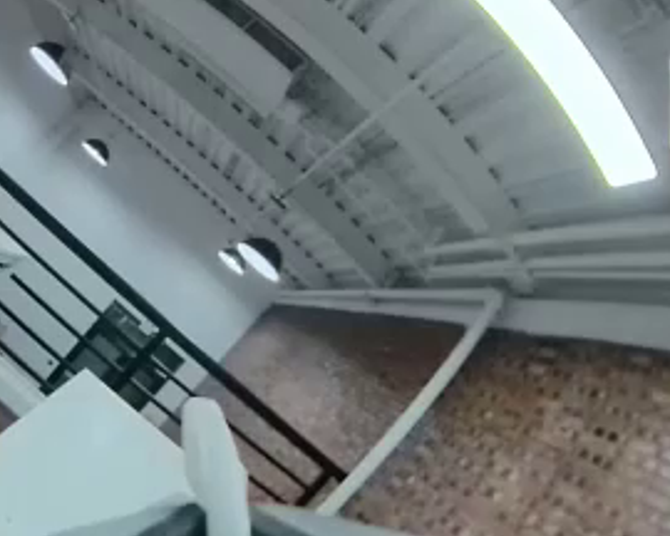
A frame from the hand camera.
Question: What's the z-distance of the point at [256, 73] from the camera?
Answer: It's 2.31 m away.

Question: Give me the depth of the point at [53, 120].
Answer: Close to 4.01 m.

Question: depth check: the point at [490, 353] vs the point at [55, 398], which is farther
Answer: The point at [490, 353] is farther.

